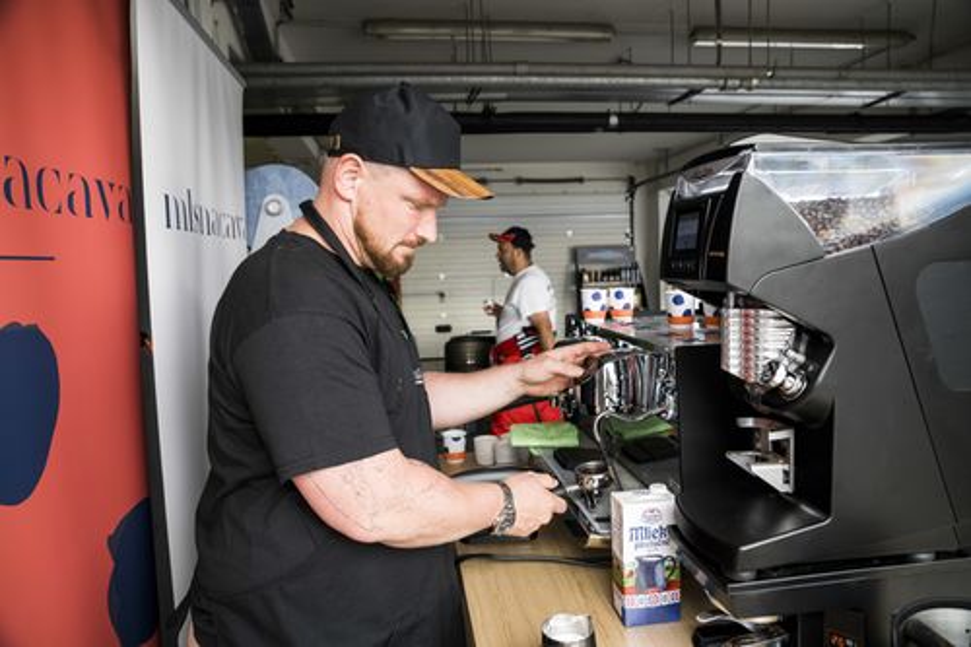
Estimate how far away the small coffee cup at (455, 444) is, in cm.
215.6
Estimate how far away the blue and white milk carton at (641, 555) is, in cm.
113.2
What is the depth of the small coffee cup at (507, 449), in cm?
205.3
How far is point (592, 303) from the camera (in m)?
2.023
